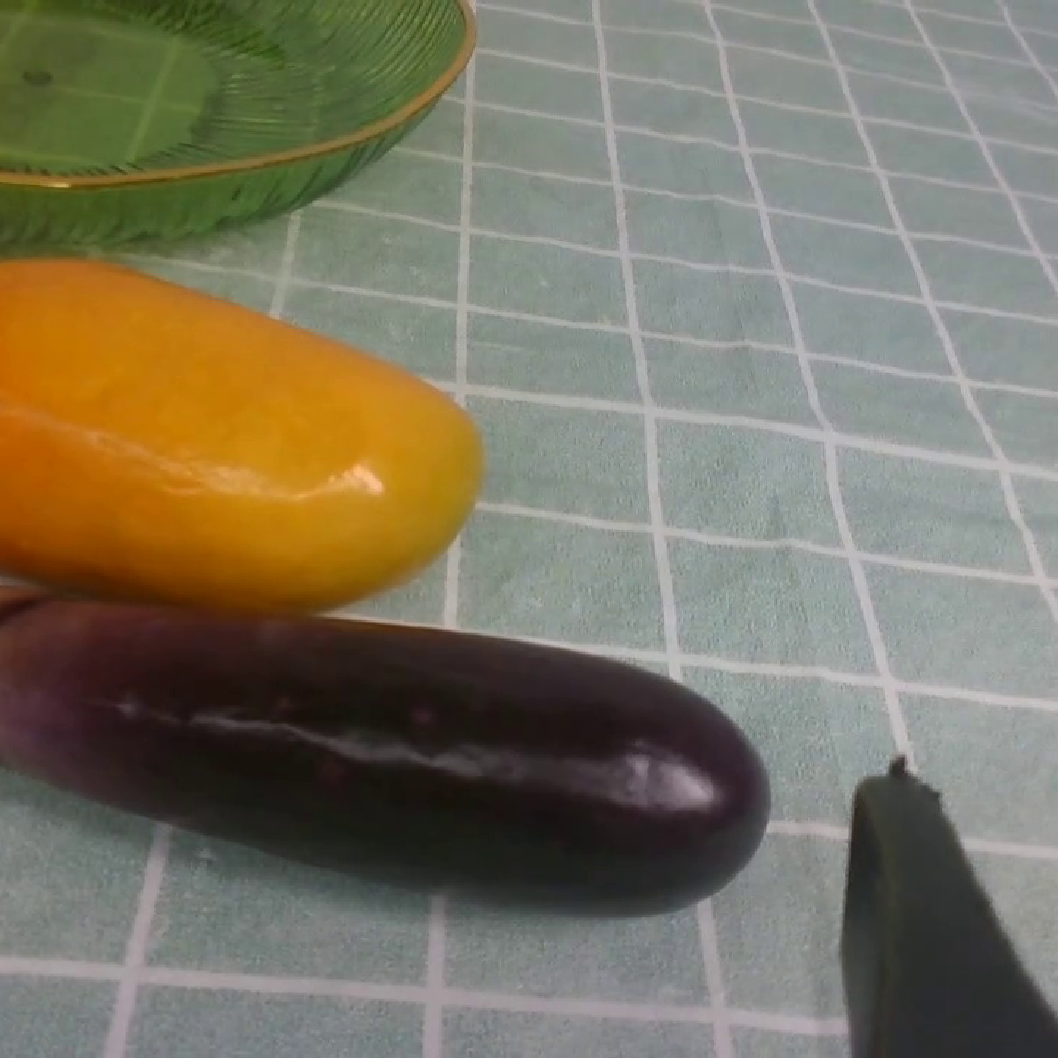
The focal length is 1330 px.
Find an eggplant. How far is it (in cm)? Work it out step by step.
Location: (324, 750)
Opposite edges: (326, 868), (371, 622)
Apparent span = √((371 - 326)² + (868 - 622)²) = 250 px
Actual span ≈ 3.9 cm
Distance from the camera = focal length · actual span / apparent span = 1330 · 3.9 / 250 = 20.7 cm
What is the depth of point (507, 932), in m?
0.225
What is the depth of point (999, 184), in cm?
46.5
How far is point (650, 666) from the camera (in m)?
0.275
